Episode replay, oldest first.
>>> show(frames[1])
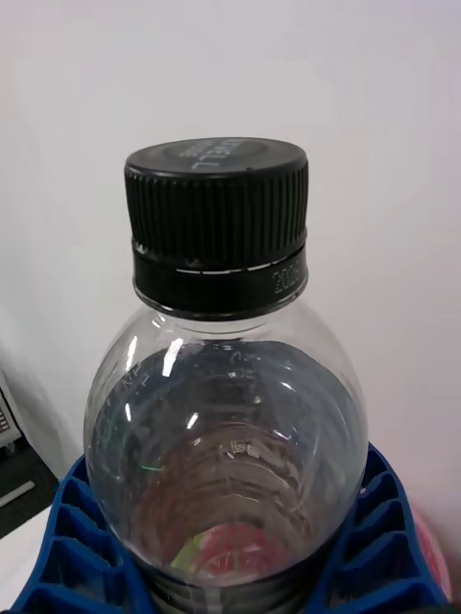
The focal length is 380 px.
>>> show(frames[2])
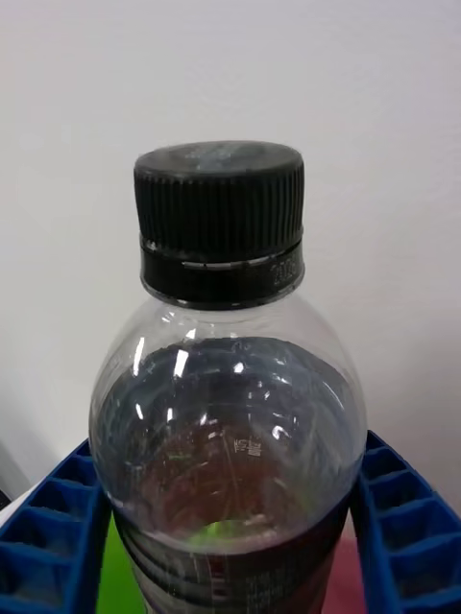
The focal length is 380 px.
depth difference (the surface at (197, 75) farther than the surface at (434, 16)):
7 cm
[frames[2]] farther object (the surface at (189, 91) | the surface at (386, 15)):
the surface at (189, 91)
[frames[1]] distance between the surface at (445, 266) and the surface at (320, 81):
13 cm
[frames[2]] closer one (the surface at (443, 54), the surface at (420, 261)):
the surface at (443, 54)
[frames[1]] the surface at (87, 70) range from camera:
38 cm
